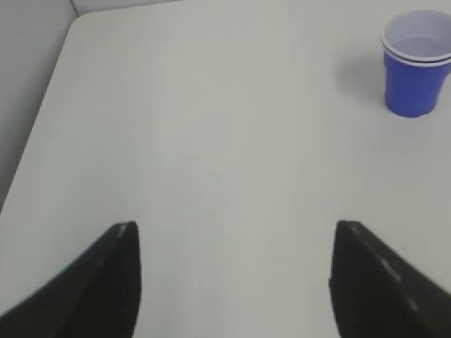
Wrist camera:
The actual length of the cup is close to 10.4 cm.
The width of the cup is 6.6 cm.
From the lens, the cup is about 43.1 cm away.
